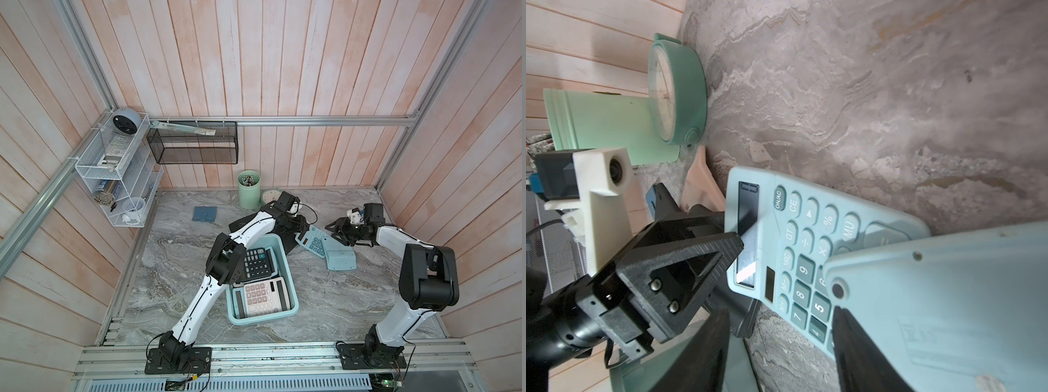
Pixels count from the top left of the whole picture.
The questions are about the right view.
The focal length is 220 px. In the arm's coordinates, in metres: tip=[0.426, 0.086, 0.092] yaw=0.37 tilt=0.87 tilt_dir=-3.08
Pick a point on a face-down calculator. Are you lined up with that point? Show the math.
Face-down calculator: pixel (975, 290)
Spot straight below the gripper: (842, 279)
Error right in the image ~ 0.053 m
Error up in the image ~ 0.015 m (as if seen from straight overhead; perspective puts the point's pixel below the landing spot)
Image right, in the arm's axes = (cos(yaw), sin(yaw)) = (cos(0.37), sin(0.37)) = (0.932, 0.362)
Image up, in the arm's axes = (-sin(yaw), cos(yaw)) = (-0.362, 0.932)
Move = error right * image right + error up * image up = 0.053 * (0.932, 0.362) + 0.015 * (-0.362, 0.932) = (0.044, 0.033) m
New position = tip + move = (0.426, 0.086) + (0.044, 0.033) = (0.470, 0.119) m
Length of the move = sqrt(0.044**2 + 0.033**2) = 0.055 m
Lined up (within 0.02 m)? 0.055 >= 0.02, so no
